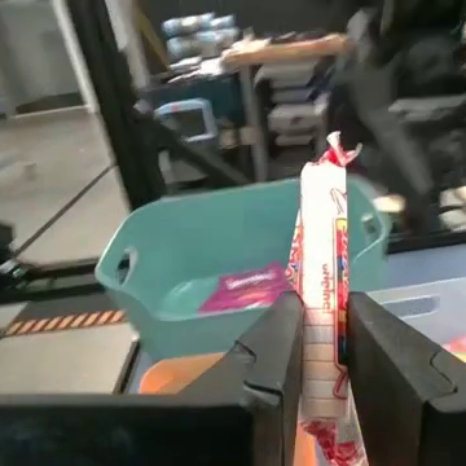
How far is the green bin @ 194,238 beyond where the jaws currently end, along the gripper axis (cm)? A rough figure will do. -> Projected onto the approach axis, the distance from the fingertips to the green bin @ 194,238 comes to 39 centimetres.
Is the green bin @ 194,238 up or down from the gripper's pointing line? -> In the gripper's own frame, the vertical direction toward the green bin @ 194,238 is down.
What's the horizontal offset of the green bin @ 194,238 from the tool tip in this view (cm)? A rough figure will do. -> The left/right displacement of the green bin @ 194,238 relative to the tool tip is 13 centimetres left.
